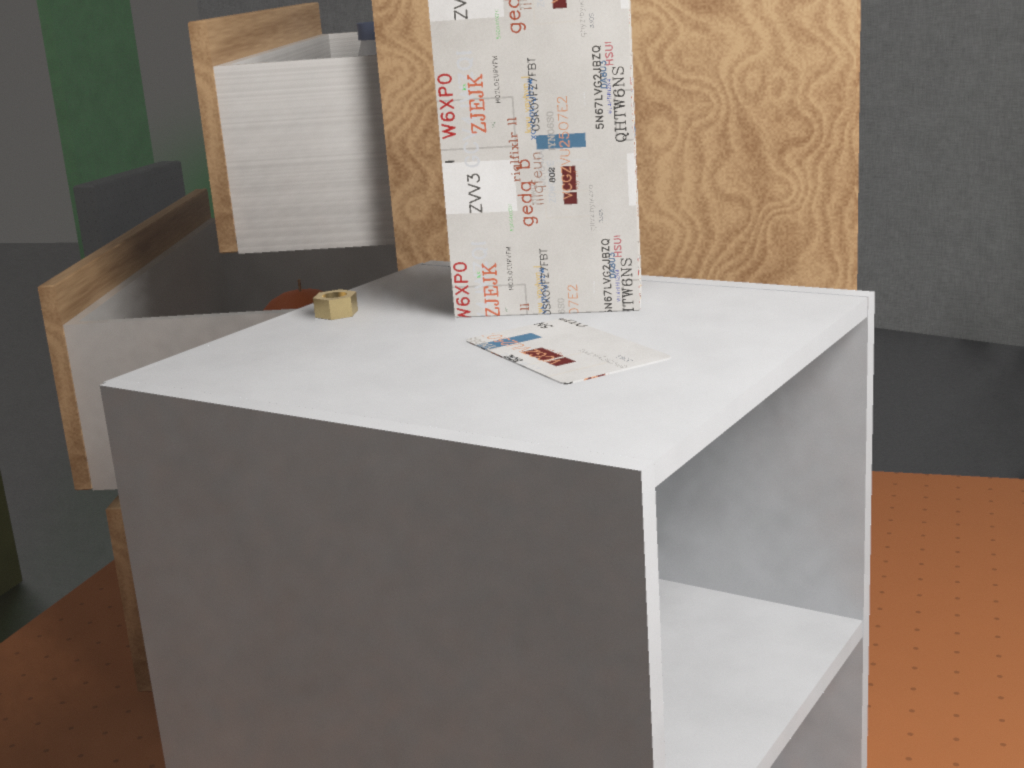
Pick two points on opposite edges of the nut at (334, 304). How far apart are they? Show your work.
Actual span ≈ 2.1 cm
Edge pixels: (314, 307), (356, 301)
Span in pixels = sqrt((356 - 314)^2 + (307 - 301)^2) = 42 px
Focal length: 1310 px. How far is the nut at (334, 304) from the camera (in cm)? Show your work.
Depth = focal length * actual span / span in pixels = 1310 * 2.1 / 42 = 65.5 cm
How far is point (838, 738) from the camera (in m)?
0.697
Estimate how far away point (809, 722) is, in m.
0.703
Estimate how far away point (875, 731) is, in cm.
88.6
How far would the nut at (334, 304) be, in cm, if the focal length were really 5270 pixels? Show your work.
Depth = focal length * actual span / span in pixels = 5270 * 2.1 / 42 = 263.5 cm
